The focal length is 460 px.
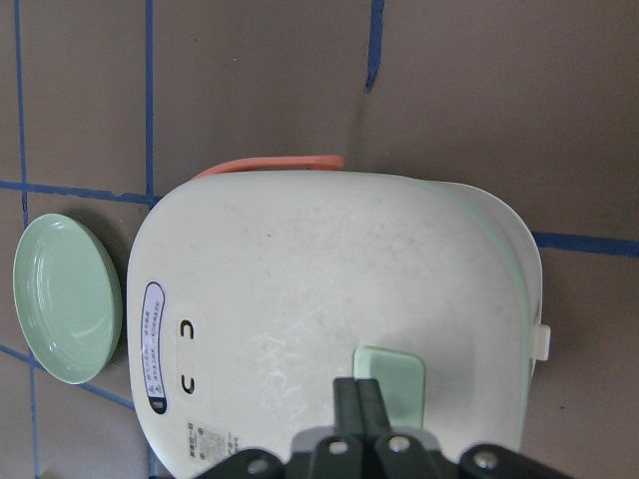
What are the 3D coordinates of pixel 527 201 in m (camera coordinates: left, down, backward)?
(-0.135, -0.025, -0.304)

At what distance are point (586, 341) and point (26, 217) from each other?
644 millimetres

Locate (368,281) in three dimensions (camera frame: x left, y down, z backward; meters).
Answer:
(-0.017, 0.015, -0.164)

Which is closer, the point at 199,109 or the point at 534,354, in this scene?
the point at 534,354

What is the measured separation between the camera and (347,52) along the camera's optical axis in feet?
1.172

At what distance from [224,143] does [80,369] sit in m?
0.340

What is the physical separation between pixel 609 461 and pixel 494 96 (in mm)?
248

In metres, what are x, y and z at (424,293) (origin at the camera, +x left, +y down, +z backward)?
(-0.035, 0.018, -0.157)

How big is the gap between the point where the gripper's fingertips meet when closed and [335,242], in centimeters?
5.7

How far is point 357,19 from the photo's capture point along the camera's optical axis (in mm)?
350

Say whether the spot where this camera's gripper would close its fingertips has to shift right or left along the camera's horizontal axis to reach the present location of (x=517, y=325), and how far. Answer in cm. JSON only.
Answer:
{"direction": "right", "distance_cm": 5.6}

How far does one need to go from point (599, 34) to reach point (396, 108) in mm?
132

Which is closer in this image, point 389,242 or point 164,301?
point 389,242

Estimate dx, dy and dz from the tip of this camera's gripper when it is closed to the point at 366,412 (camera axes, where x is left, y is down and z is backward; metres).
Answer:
(-0.001, -0.008, 0.027)

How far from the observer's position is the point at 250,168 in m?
0.231

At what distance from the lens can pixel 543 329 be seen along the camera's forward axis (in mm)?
234

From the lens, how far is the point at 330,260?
0.169 metres

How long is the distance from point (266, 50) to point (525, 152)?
227 millimetres

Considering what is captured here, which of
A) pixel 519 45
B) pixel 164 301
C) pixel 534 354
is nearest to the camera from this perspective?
pixel 164 301

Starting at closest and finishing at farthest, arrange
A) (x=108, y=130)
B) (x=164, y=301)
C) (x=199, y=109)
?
(x=164, y=301), (x=199, y=109), (x=108, y=130)

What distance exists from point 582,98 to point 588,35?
0.121 feet

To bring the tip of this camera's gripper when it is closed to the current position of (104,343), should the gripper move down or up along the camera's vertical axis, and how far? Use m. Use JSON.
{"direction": "down", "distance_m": 0.063}

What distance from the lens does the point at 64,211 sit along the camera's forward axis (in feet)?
1.848

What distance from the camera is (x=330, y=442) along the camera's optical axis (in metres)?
0.115

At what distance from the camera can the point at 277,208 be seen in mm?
181

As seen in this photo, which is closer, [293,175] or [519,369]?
[519,369]

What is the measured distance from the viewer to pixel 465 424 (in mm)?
156
